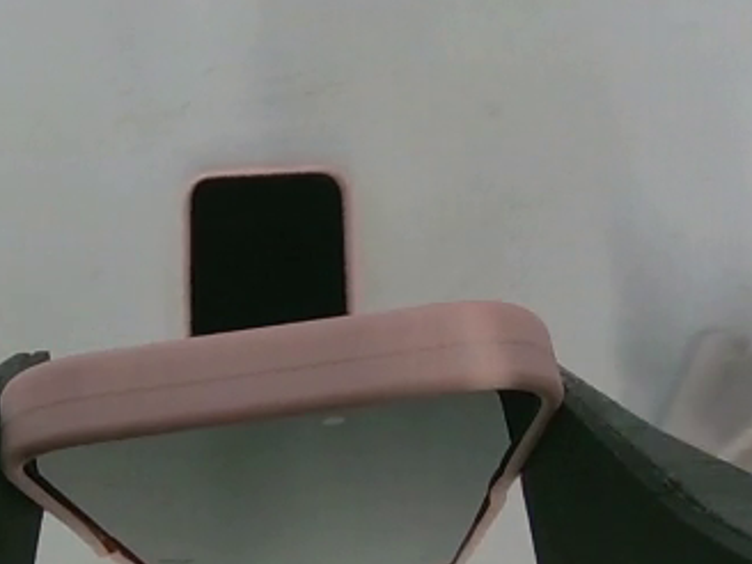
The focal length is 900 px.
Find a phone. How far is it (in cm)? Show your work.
Position in the image: (340, 450)
Edges: (27, 493), (543, 424)
Size in the image = √((543 − 27)² + (493 − 424)²) = 521 px
Real size ≈ 7.2 cm
Distance = focal length × real size / size in the image = 900 × 7.2 / 521 = 12.4 cm
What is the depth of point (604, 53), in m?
0.395
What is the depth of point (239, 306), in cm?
38.0
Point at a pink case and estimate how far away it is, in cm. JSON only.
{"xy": [340, 363], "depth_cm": 10.8}
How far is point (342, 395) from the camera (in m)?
0.107
